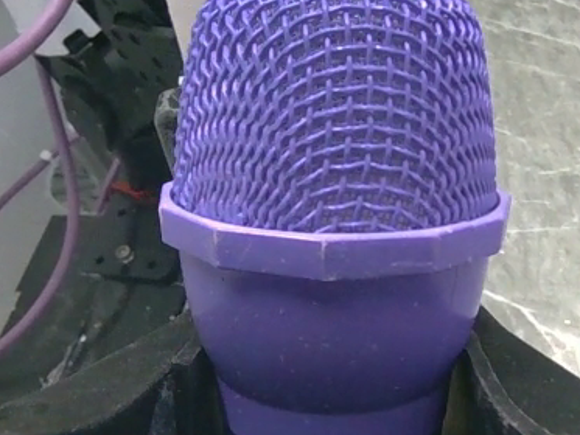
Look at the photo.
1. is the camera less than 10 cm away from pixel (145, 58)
no
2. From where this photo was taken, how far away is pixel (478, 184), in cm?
8.7 cm
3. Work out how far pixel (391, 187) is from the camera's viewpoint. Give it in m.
0.078 m
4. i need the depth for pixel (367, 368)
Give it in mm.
89 mm
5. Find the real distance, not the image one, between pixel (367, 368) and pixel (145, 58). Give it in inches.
9.9 in
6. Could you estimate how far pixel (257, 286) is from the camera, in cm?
8.6 cm
